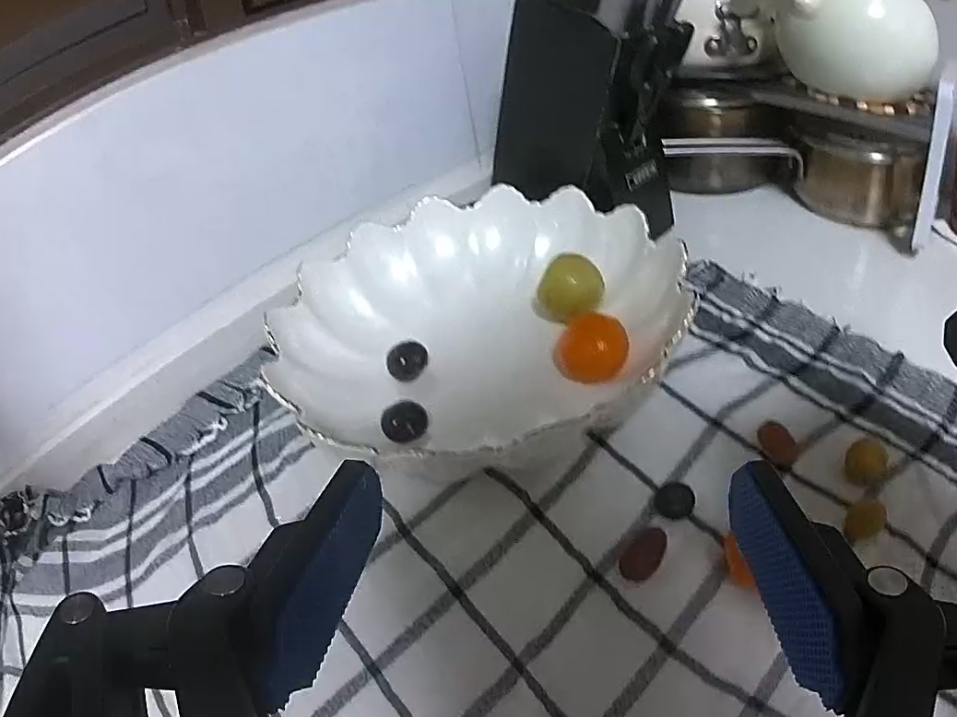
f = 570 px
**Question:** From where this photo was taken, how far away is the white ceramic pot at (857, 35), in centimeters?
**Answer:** around 37 cm

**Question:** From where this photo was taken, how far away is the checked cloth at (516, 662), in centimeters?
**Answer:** around 23 cm

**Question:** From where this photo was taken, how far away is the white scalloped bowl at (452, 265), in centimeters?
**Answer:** around 46 cm

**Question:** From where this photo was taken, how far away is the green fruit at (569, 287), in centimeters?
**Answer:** around 39 cm

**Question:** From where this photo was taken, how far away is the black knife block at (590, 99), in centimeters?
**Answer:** around 40 cm

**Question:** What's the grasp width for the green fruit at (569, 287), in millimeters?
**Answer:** around 45 mm

